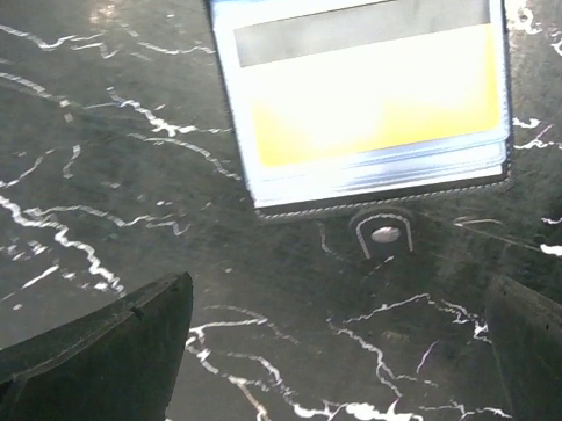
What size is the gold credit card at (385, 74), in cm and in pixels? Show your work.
Actual span ≈ 8.6 cm
Opposite edges: (247, 99), (496, 55)
Apparent span = √((496 − 247)² + (99 − 55)²) = 253 px
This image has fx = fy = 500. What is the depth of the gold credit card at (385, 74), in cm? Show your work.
Depth = focal length × actual span / apparent span = 500 × 8.6 / 253 = 17.0 cm
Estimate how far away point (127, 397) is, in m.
0.105
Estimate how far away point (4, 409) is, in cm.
6.7
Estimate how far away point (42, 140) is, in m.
0.192
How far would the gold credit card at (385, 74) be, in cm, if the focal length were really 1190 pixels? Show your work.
Depth = focal length × actual span / apparent span = 1190 × 8.6 / 253 = 40.5 cm
